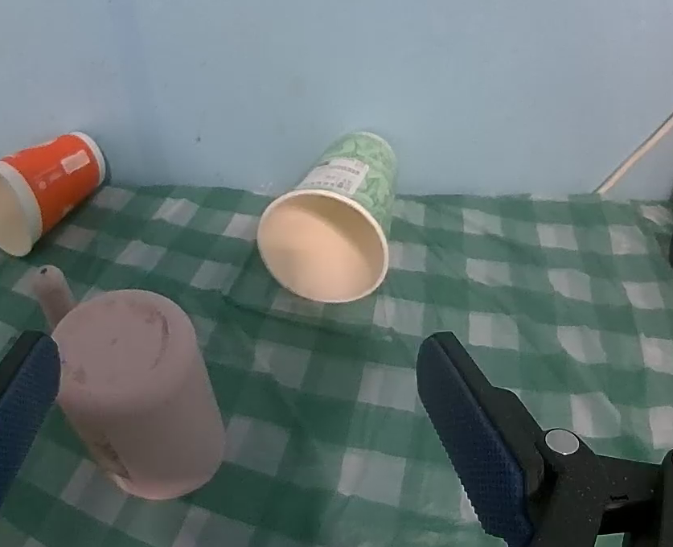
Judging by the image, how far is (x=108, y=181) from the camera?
443 millimetres

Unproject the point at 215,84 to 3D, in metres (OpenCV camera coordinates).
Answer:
(-0.097, -0.154, 0.376)

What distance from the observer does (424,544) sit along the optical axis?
0.739ft

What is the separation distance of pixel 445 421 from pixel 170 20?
1.178 ft

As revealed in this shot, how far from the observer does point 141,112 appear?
0.393 meters

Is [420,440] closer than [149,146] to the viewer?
Yes

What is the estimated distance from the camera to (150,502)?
234mm

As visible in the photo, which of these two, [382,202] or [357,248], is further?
[357,248]

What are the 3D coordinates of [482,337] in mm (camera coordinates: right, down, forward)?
(98, 44, 323)

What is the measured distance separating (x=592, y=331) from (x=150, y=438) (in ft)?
0.960

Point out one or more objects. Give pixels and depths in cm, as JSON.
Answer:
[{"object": "pink cup", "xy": [140, 401], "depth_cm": 17.9}]

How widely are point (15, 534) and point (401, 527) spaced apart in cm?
20.5

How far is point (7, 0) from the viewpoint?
1.020 ft

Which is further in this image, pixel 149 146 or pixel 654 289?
pixel 149 146

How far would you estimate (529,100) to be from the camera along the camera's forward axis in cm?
37.6

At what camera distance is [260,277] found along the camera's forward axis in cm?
36.0

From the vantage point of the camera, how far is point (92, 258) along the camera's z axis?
14.34 inches

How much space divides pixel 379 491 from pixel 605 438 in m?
0.143
